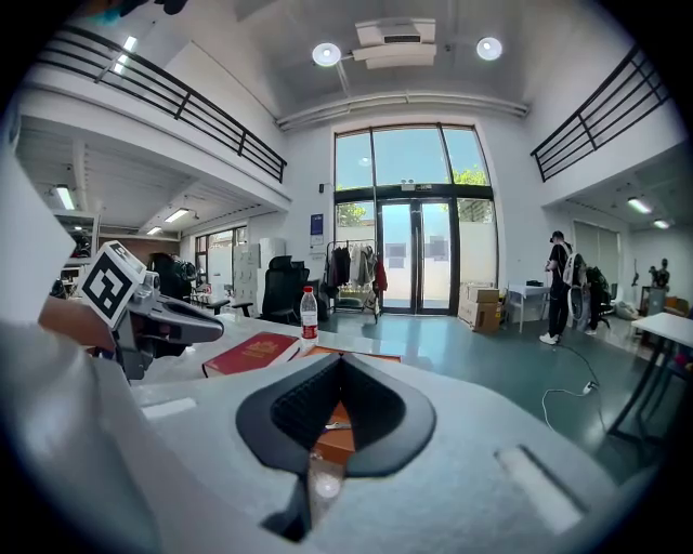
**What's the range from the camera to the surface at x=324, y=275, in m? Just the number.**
3.38

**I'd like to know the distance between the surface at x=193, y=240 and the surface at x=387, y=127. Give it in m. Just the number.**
7.40

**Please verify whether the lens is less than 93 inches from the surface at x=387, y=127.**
no

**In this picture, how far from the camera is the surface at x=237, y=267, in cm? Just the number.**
361

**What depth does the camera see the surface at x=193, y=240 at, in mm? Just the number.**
4884

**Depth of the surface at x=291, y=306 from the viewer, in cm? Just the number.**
164

